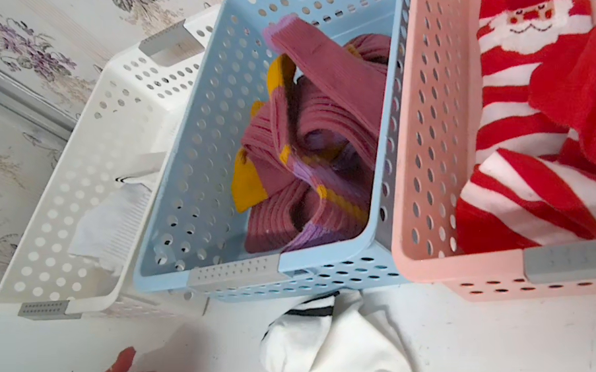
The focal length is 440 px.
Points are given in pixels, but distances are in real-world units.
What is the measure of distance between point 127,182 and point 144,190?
0.054 ft

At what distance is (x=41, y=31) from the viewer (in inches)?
28.11

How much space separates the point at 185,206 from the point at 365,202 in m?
0.157

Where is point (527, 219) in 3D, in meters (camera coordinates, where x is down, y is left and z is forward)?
(0.018, -0.134, 0.238)

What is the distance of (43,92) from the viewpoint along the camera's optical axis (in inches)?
32.49

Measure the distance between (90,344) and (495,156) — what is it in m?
0.467

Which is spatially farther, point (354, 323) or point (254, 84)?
point (254, 84)

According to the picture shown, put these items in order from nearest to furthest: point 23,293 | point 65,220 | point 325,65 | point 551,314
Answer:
point 551,314 → point 325,65 → point 23,293 → point 65,220

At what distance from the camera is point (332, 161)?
1.131 ft

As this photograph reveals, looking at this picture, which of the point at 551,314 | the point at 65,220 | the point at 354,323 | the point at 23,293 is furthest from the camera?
the point at 65,220

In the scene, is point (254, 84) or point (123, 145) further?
point (123, 145)

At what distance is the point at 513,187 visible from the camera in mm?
226

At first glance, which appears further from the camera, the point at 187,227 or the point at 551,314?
the point at 187,227

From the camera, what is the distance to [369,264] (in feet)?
0.872

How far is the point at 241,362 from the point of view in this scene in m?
0.366

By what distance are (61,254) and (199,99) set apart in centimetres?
23.9

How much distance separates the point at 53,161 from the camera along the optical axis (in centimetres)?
87.1

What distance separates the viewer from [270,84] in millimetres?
351

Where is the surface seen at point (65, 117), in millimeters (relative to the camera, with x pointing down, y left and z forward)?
(-102, 374, 865)

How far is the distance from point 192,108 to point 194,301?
158 mm

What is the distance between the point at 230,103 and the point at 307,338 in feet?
0.800

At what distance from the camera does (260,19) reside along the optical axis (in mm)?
496

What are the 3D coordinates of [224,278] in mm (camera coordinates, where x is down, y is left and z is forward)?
(54, 42, 289)
